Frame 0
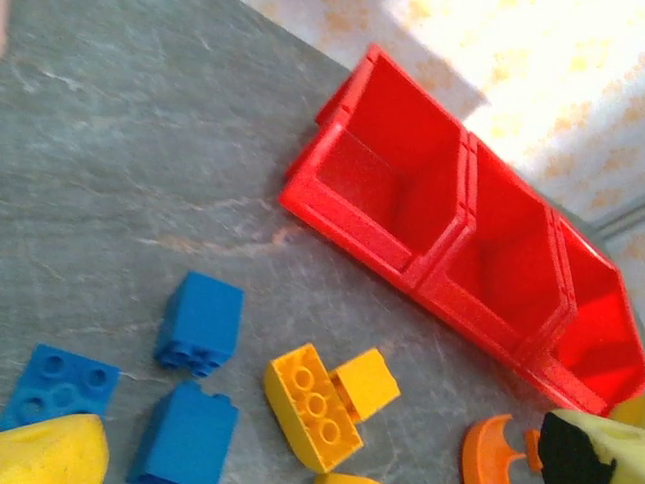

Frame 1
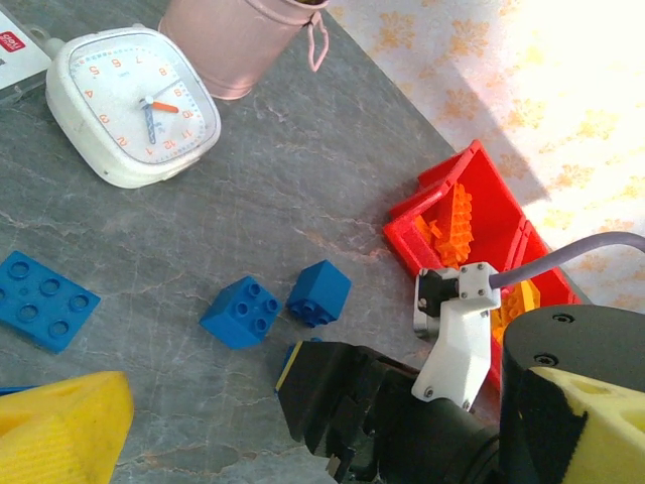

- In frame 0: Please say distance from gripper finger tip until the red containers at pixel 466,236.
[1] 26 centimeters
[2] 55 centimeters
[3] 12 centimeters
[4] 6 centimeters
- [1] 26 centimeters
